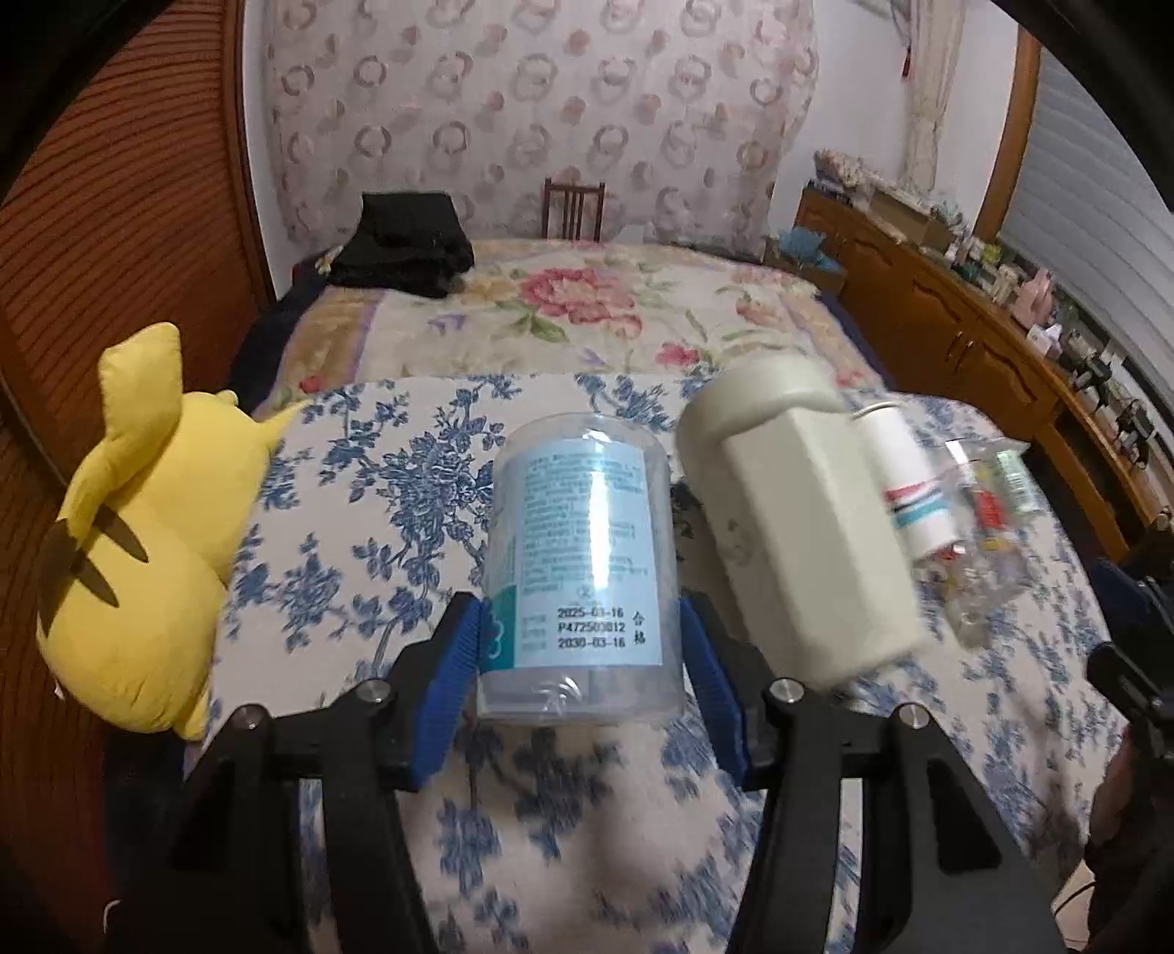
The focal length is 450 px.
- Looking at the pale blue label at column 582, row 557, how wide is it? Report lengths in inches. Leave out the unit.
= 1.5
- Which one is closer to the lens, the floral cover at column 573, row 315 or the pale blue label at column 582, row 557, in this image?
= pale blue label
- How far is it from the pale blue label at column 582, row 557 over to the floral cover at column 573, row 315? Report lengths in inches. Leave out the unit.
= 34.0
